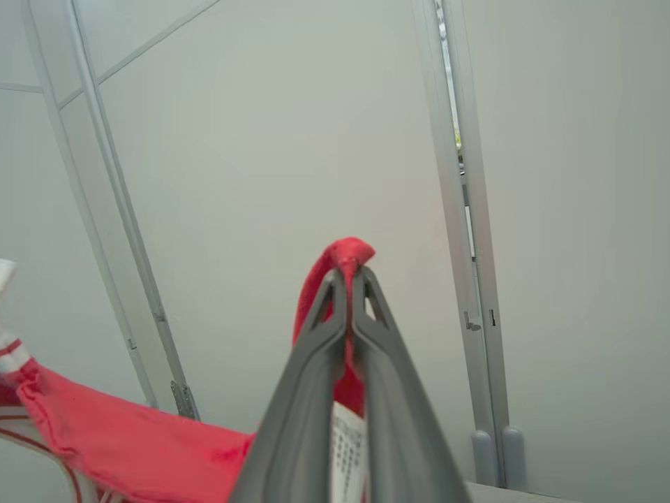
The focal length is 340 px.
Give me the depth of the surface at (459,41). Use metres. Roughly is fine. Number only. 0.49
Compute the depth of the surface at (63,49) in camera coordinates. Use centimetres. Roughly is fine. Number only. 84
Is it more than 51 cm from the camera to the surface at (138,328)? yes
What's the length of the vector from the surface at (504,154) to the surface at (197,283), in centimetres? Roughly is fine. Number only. 75
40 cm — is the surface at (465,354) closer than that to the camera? no
